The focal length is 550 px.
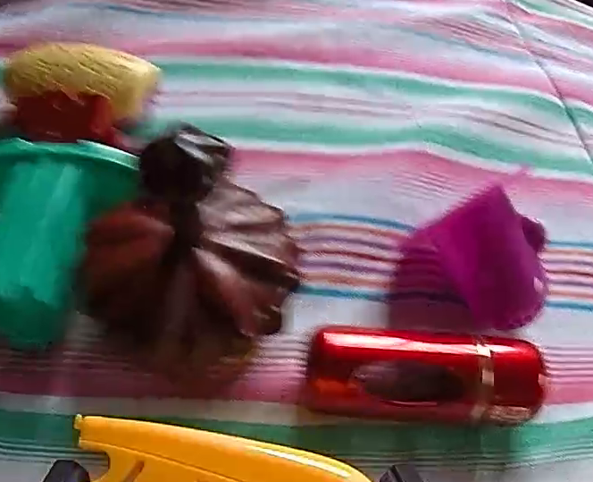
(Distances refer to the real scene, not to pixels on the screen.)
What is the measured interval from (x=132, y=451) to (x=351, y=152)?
16.0cm

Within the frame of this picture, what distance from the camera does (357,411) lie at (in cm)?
14.3

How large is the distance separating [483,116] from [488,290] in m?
0.123

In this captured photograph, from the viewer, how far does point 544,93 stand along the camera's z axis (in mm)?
286

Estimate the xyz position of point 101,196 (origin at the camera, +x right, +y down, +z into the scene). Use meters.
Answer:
(-0.060, -0.015, 0.163)

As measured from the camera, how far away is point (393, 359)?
14.3 cm

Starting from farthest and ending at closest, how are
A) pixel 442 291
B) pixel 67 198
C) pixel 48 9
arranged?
pixel 48 9 > pixel 442 291 > pixel 67 198

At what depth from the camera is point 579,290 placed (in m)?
0.197

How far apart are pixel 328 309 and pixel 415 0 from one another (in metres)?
0.251

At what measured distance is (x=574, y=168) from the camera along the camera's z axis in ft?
0.812

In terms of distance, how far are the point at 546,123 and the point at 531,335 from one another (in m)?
0.138

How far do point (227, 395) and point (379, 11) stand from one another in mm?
259

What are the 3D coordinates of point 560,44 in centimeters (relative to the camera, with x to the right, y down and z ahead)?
(18.5, -14.1, 33.5)

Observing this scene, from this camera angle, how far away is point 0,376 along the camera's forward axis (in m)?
0.146

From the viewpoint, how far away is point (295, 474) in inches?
3.81

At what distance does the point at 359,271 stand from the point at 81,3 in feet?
0.726

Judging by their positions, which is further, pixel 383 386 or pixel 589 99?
pixel 589 99

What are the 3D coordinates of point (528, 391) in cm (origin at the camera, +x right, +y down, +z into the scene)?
(6.7, 4.0, 14.3)

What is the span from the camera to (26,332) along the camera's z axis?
14.6 cm

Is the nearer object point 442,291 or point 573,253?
point 442,291

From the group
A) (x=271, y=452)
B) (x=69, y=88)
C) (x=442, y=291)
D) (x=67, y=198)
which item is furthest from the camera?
(x=69, y=88)

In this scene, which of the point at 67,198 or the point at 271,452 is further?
the point at 67,198

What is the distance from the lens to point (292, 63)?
0.879 ft
